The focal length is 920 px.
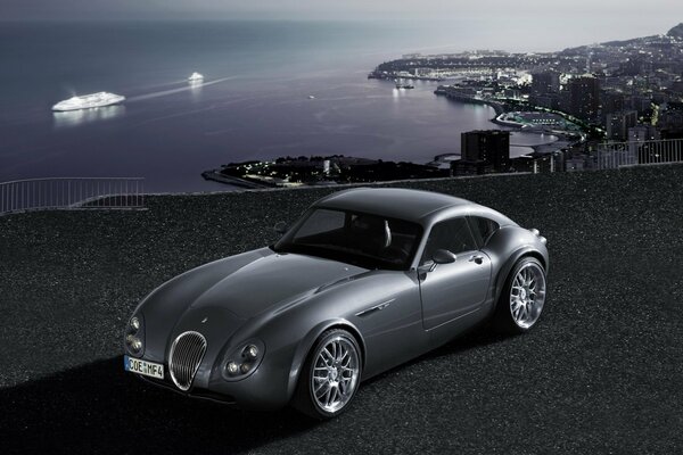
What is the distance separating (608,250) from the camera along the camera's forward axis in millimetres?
12148

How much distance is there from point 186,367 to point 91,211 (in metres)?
11.2

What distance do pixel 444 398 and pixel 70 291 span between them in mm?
5471

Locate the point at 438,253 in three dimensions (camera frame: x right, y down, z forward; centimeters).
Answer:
(73, 19, 689)

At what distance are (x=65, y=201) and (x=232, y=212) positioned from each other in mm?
3761

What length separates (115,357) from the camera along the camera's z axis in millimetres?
7871

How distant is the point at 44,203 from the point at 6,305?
25.4 ft

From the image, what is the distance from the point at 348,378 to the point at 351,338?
30 centimetres

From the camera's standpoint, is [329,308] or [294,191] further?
[294,191]

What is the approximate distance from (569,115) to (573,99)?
14.4ft

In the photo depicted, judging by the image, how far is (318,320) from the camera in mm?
6008

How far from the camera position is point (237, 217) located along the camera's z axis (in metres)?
15.2

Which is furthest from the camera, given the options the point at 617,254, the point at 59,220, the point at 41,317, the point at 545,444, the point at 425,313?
the point at 59,220

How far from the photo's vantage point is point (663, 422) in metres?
6.25

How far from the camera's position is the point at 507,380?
7121mm

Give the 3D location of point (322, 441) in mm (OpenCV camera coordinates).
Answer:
(-121, 1380, 5895)

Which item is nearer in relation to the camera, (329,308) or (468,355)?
(329,308)

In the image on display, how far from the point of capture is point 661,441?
5906 millimetres

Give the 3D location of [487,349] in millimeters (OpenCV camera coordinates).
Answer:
(1251, 1047, 7844)

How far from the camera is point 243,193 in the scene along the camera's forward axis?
17141mm

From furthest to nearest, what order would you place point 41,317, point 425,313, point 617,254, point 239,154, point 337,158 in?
point 239,154 → point 337,158 → point 617,254 → point 41,317 → point 425,313

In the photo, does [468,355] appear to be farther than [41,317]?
No

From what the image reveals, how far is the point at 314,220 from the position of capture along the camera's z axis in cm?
758
